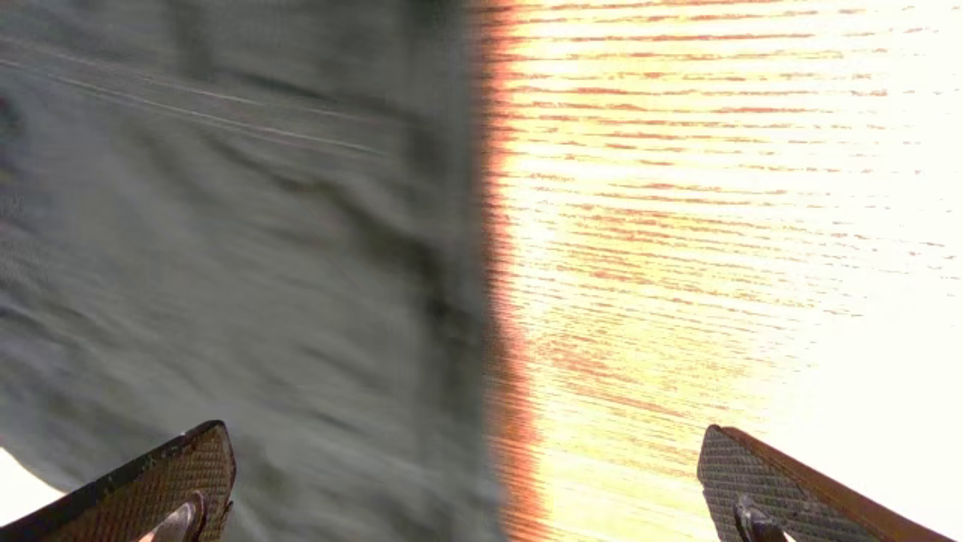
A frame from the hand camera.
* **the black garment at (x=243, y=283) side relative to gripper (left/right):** Left.
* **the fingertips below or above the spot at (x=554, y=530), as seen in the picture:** Above.
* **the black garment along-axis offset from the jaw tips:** 7.4 cm.
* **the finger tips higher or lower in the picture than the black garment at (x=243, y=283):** Lower.
